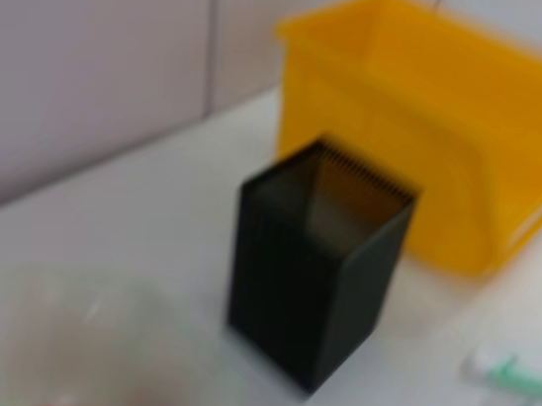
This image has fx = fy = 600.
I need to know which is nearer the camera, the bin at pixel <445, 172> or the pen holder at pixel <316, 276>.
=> the pen holder
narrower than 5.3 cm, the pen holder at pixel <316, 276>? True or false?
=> false
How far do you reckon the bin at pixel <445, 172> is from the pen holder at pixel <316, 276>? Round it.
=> 13 cm
